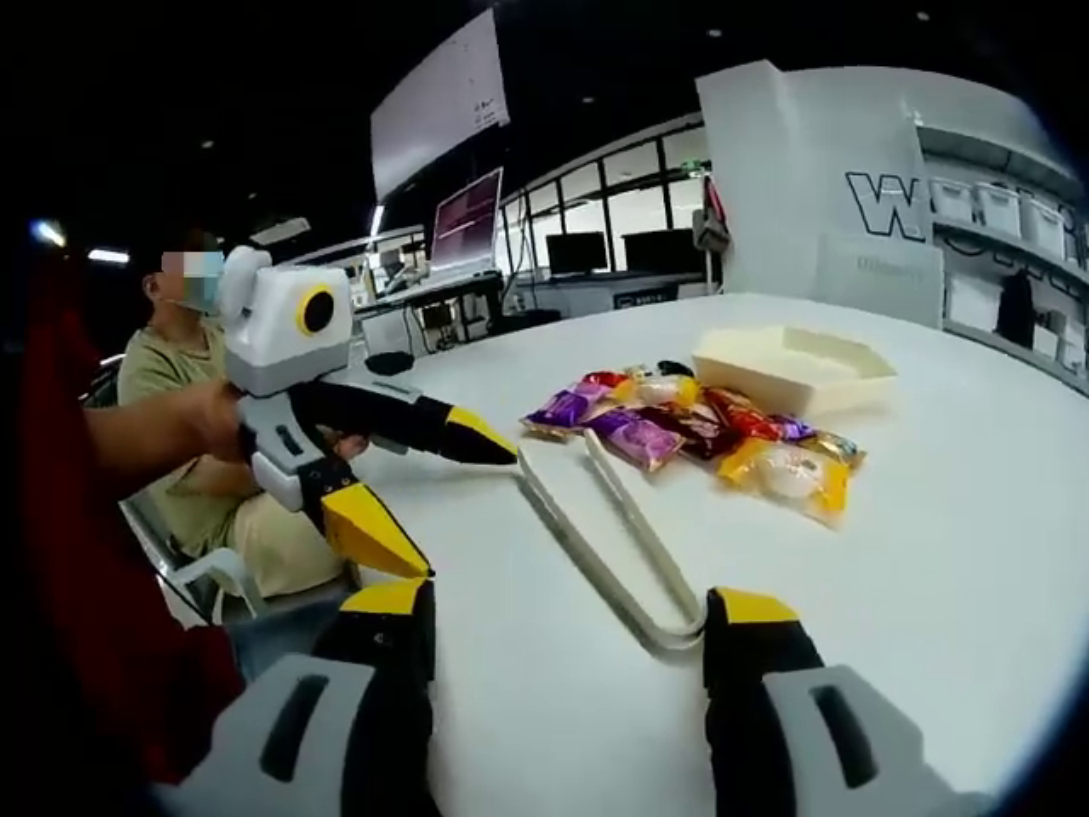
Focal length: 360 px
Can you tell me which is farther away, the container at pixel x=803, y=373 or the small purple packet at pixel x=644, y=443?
the container
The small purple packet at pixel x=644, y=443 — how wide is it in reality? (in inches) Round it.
approximately 1 inch
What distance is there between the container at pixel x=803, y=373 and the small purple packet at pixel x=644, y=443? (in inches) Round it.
approximately 9 inches
